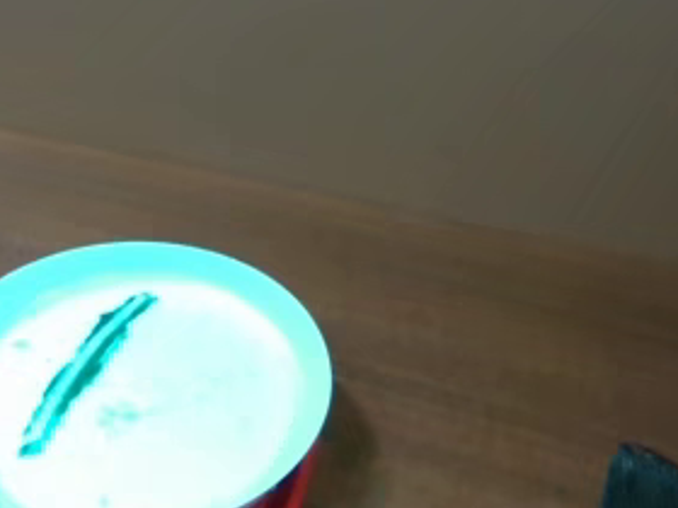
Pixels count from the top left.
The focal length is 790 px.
Looking at this photo, what's the depth of the spot at (214, 35)?
[1] 59.2 cm
[2] 206.3 cm
[3] 136.1 cm
[4] 89.8 cm
Answer: 1
For my depth test, please say which of the spot at (54, 298) and the spot at (410, 83) is the farther object.
[1] the spot at (410, 83)
[2] the spot at (54, 298)
Answer: 1
Can you measure the spot at (194, 6) to the spot at (277, 446)?
[1] 37.0 cm
[2] 80.5 cm
[3] 17.0 cm
Answer: 1
